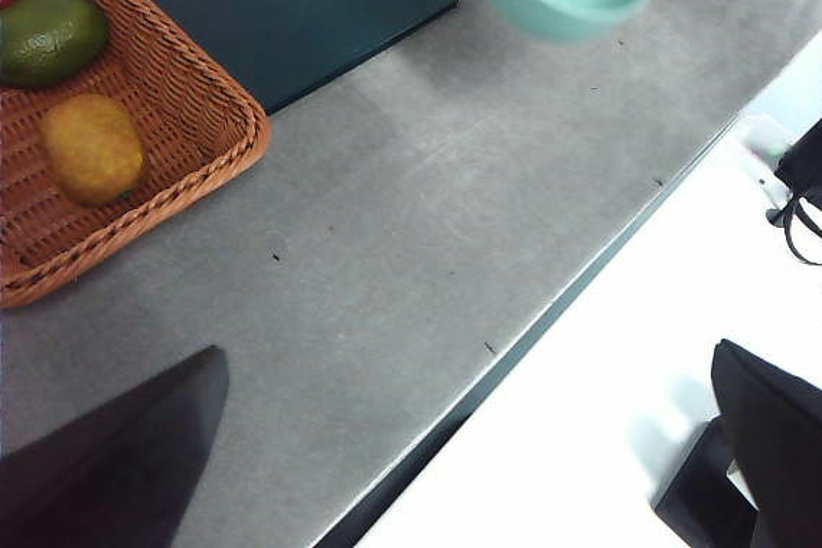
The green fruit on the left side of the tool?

yes

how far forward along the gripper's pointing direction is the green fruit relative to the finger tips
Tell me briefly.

About 0.332 metres, forward only.

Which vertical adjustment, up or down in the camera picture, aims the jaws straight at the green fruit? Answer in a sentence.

Head up to aim at the green fruit.

